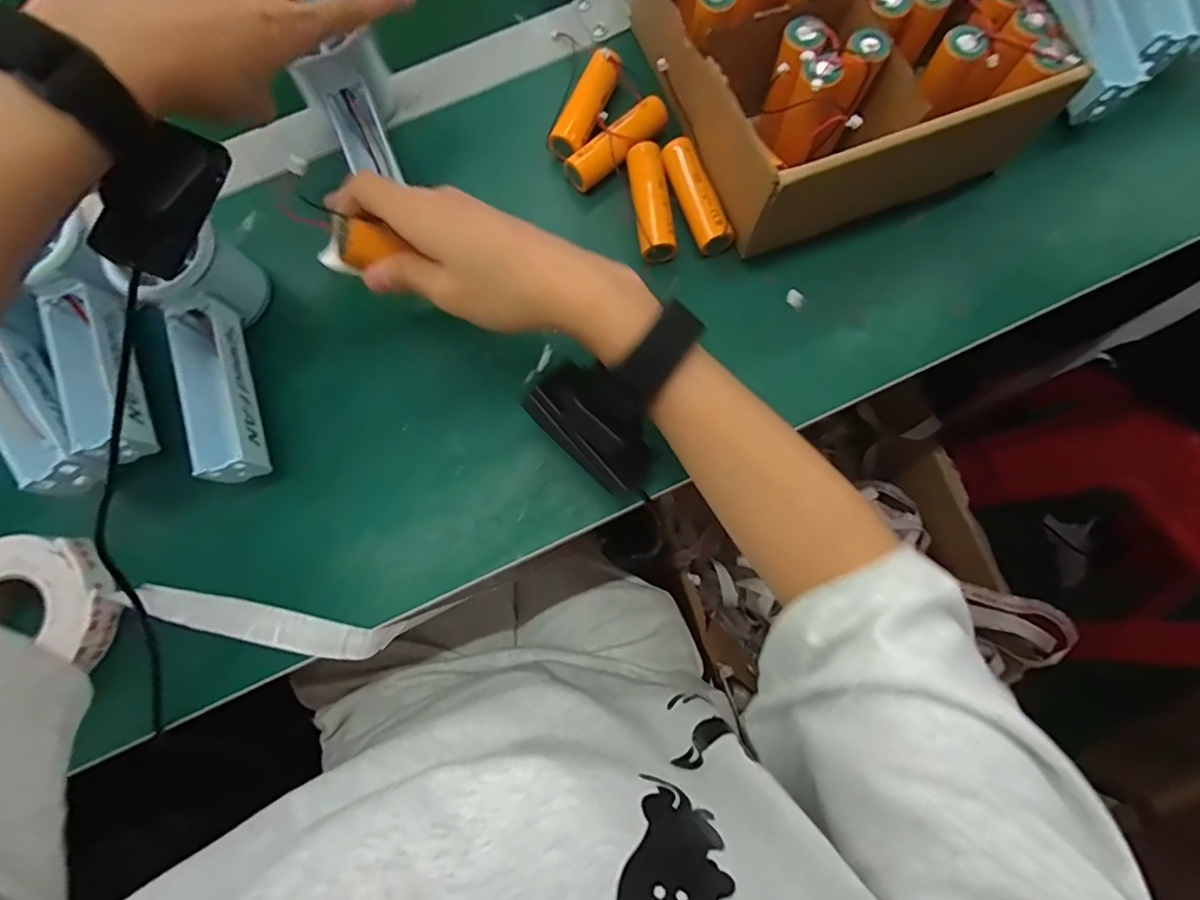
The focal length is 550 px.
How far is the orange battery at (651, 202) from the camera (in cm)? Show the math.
Edges: (641, 141), (660, 263)
True size ≈ 7.7 cm
Apparent size = √((660 - 641)² + (263 - 141)²) = 123 px
Distance from the camera = focal length · true size / apparent size = 550 · 7.7 / 123 = 34.4 cm
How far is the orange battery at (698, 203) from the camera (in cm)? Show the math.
Edges: (670, 140), (723, 251)
True size ≈ 7.7 cm
Apparent size = √((723 - 670)² + (251 - 140)²) = 123 px
Distance from the camera = focal length · true size / apparent size = 550 · 7.7 / 123 = 34.4 cm
